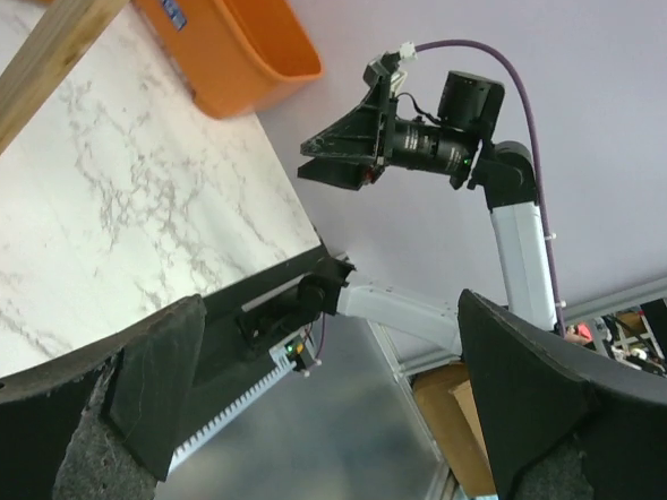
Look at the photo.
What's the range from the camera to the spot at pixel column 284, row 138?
approx. 1030 millimetres

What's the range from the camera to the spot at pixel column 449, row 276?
approx. 932 millimetres

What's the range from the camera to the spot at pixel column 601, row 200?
approx. 780 millimetres

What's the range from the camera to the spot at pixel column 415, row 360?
approx. 1001 millimetres

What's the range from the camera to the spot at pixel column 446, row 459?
approx. 997 millimetres

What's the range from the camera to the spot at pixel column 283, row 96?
approx. 924 millimetres

